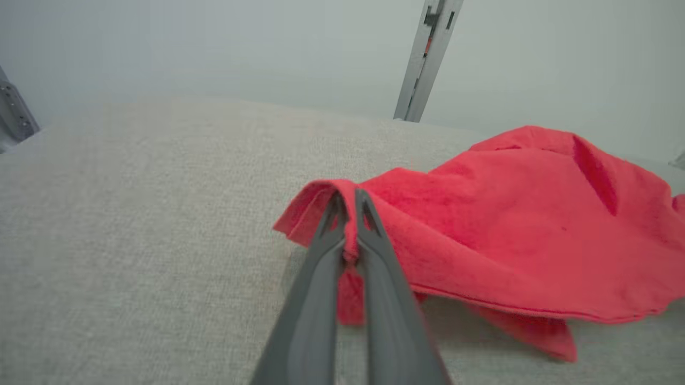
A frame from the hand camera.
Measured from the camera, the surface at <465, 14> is 550mm away.
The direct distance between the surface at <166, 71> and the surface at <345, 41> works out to 428mm.
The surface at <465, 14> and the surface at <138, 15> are 697mm apart.
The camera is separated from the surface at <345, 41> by 576mm.
